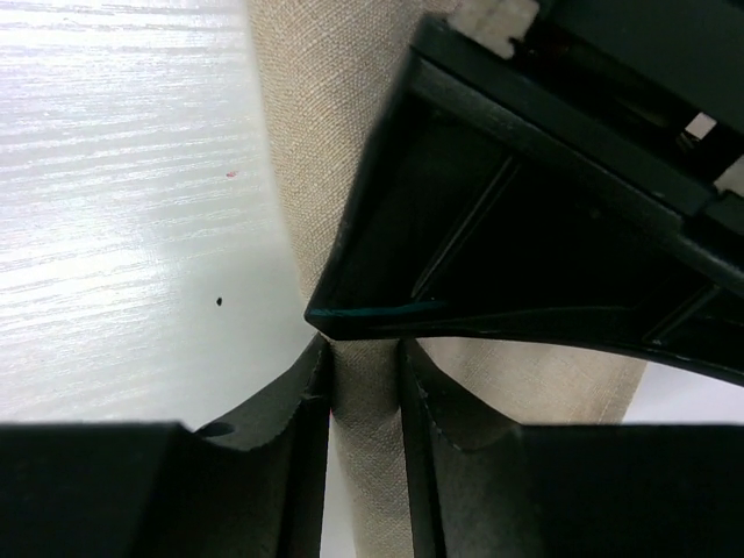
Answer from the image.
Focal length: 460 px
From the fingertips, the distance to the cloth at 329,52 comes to 9 cm.
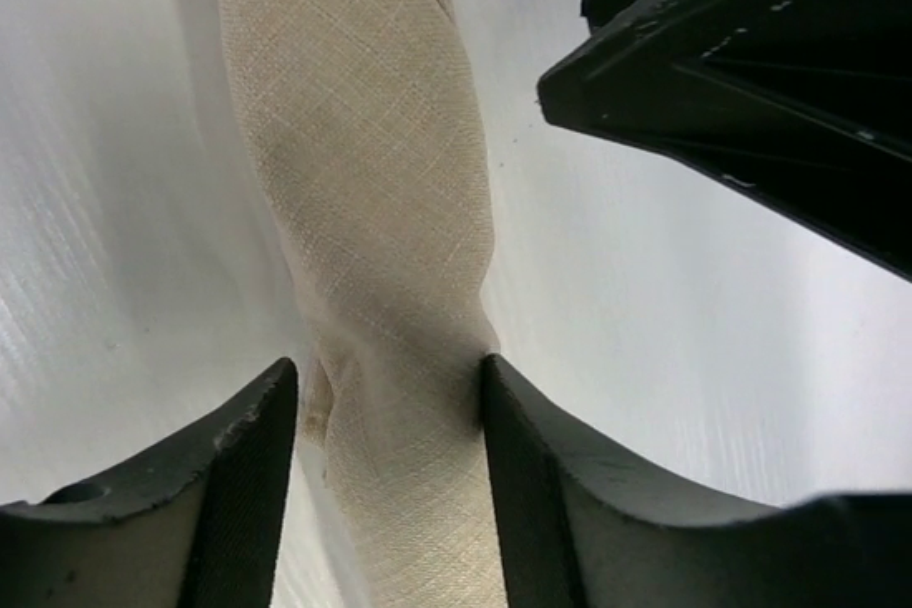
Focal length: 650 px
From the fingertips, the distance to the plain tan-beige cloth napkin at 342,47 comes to 7 cm.
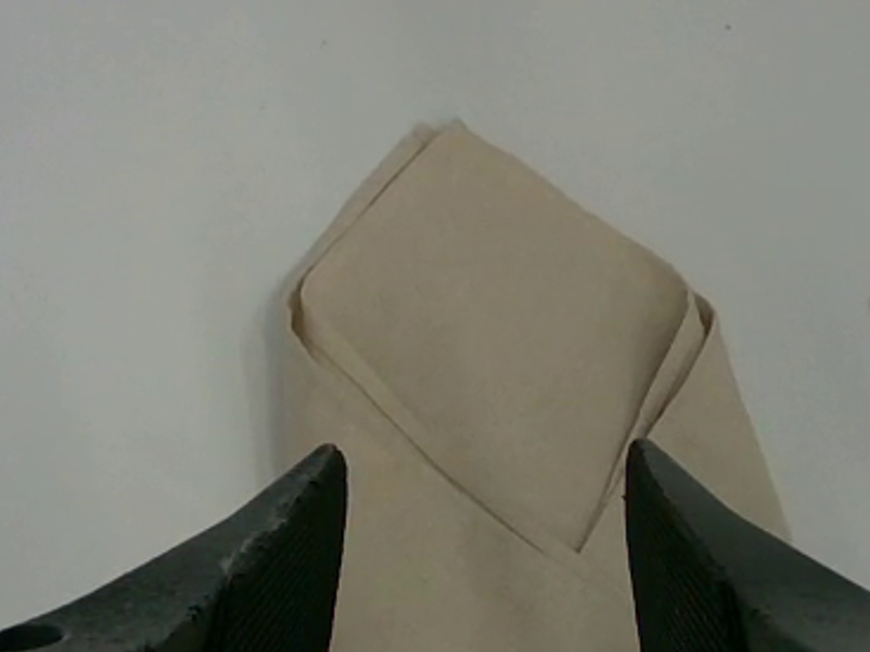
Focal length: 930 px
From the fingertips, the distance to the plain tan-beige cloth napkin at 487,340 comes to 31 cm.
